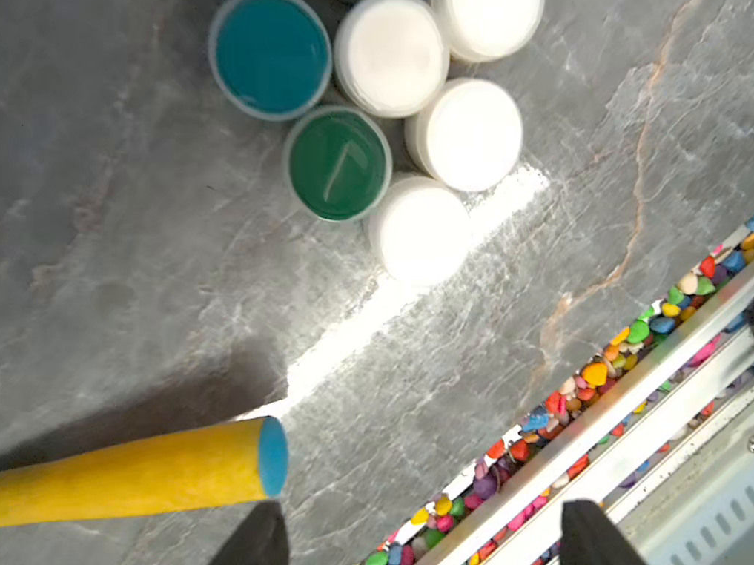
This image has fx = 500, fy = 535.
the white can near (389, 51) how wide
No need to be exact. Don't use digits. Thirty-two millimetres.
